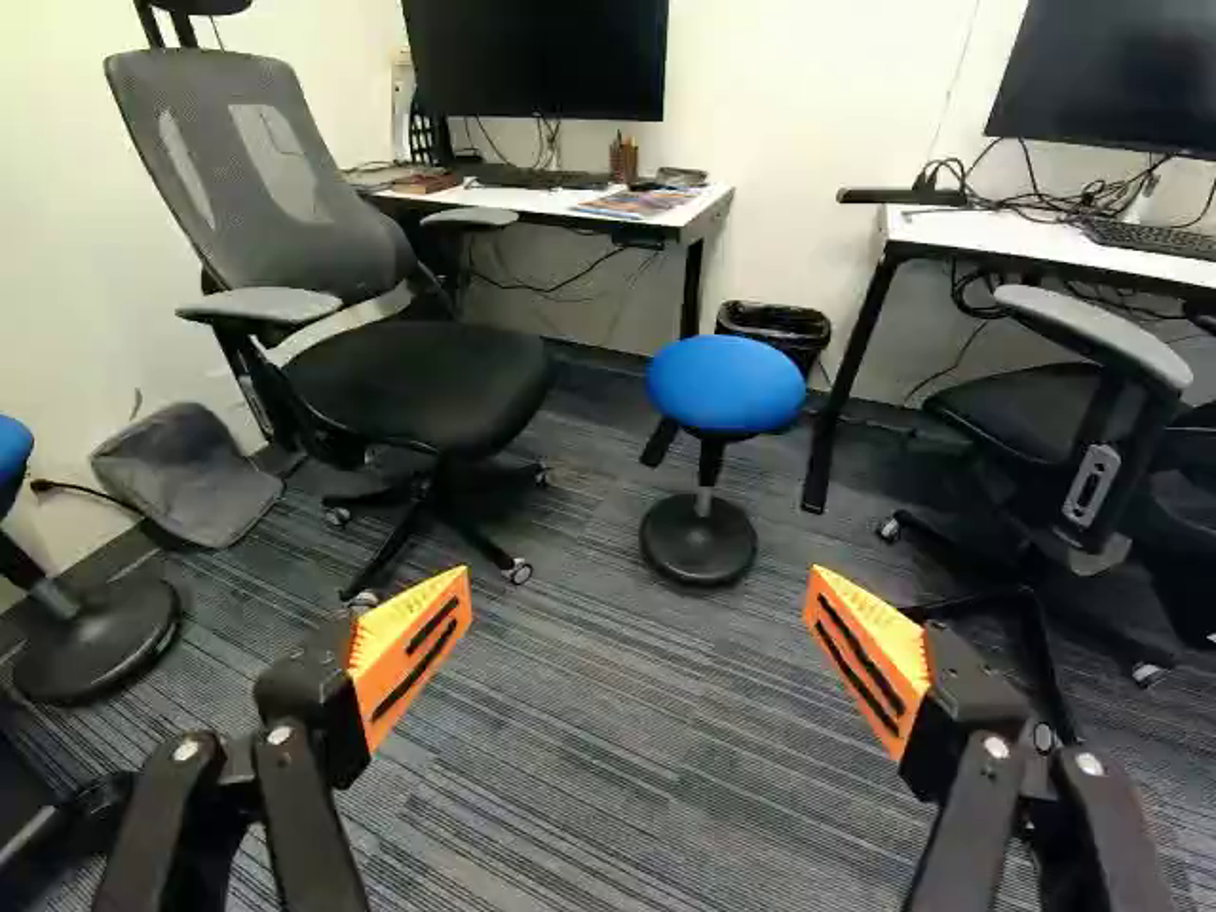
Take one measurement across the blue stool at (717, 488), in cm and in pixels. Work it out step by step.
Actual span ~ 59.3 cm
Edge pixels: (709, 586), (730, 336)
Span in pixels = sqrt((730 - 709)**2 + (586 - 336)**2) = 251 px
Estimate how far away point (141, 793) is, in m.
0.09
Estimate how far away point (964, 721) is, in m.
0.11
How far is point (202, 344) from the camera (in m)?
1.29
